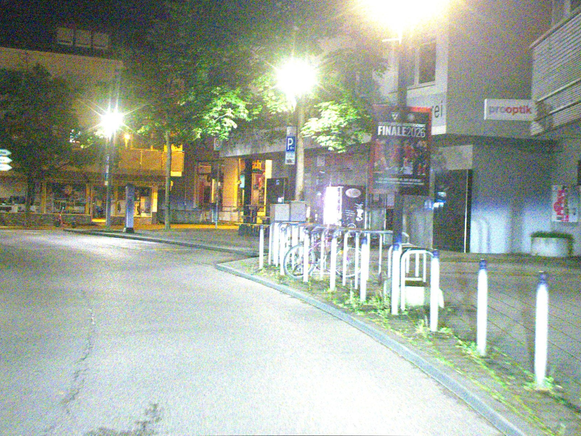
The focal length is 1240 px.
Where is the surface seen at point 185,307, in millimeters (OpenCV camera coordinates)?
(-1505, 1273, 17755)

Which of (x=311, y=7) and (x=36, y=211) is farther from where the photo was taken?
(x=36, y=211)

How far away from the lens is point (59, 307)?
57.6 feet

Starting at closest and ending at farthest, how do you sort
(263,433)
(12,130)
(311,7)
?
1. (263,433)
2. (311,7)
3. (12,130)

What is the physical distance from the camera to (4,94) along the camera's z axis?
6727 cm

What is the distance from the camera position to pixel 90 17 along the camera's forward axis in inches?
2848

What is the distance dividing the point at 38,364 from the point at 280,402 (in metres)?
2.92

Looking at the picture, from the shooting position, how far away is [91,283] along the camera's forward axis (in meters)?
22.1

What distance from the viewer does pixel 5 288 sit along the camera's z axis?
20.6m

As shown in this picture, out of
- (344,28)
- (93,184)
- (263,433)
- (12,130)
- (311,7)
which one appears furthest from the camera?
(93,184)

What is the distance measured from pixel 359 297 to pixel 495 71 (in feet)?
58.1

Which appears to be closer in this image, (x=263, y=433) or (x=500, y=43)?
(x=263, y=433)

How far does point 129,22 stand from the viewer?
241 feet

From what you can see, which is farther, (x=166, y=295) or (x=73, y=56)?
(x=73, y=56)

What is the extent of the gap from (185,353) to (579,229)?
23720 mm

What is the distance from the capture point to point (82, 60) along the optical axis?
6976cm

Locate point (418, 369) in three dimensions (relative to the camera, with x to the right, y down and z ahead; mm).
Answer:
(1203, 1405, 11648)

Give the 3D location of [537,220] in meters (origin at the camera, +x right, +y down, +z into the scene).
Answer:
(6.97, 0.07, 35.15)

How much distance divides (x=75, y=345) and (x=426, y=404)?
4.78 m

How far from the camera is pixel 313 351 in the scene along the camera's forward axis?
12.9 m

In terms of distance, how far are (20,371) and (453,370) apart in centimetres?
386

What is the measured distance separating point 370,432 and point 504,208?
2691 centimetres

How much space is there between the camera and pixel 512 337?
13.4 m
